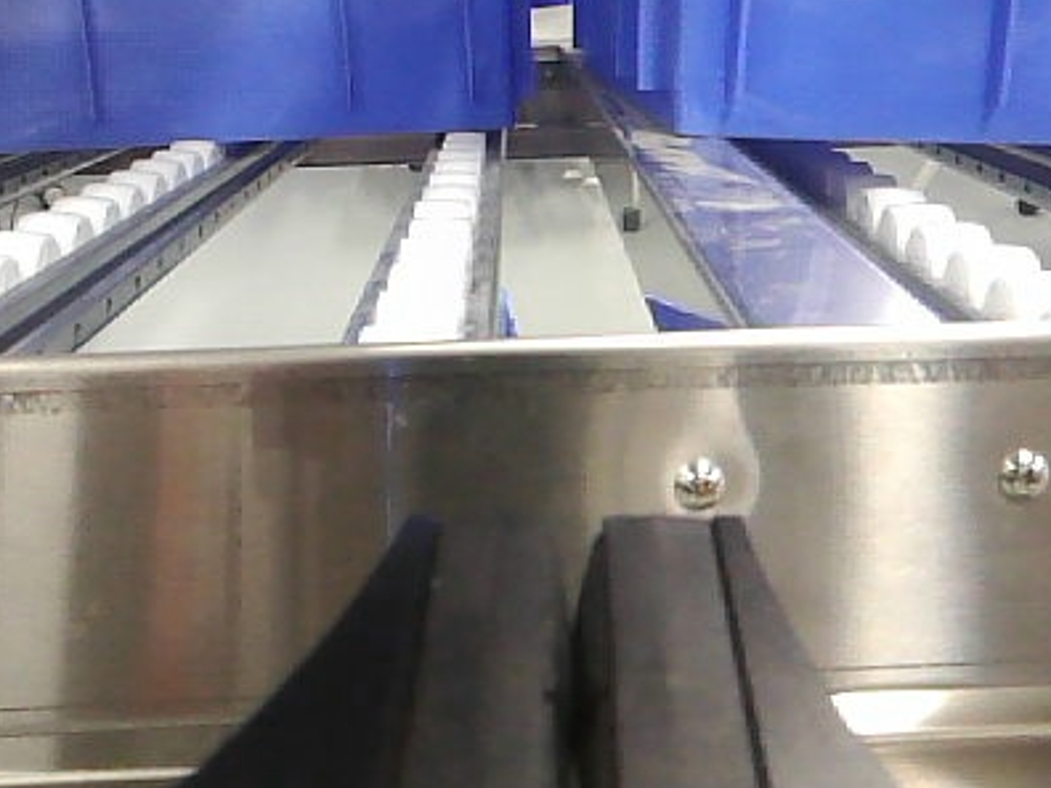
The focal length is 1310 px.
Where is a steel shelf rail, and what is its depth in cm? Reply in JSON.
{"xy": [78, 295], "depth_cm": 44.0}
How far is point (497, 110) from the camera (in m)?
0.74
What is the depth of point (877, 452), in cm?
22.9
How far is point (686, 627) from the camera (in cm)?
9.1
